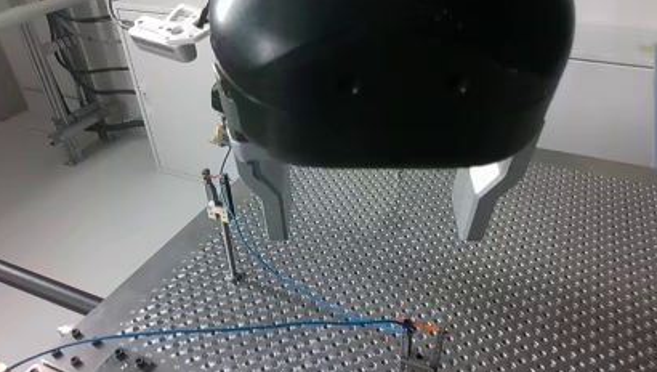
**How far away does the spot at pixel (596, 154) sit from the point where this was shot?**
134.0 cm

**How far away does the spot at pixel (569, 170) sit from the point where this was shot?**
86.6 cm

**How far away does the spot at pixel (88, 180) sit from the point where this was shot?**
223.9 cm

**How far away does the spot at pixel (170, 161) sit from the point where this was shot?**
218.5 cm

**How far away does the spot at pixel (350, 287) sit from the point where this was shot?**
63.9 cm

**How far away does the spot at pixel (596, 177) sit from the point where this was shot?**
84.7 cm

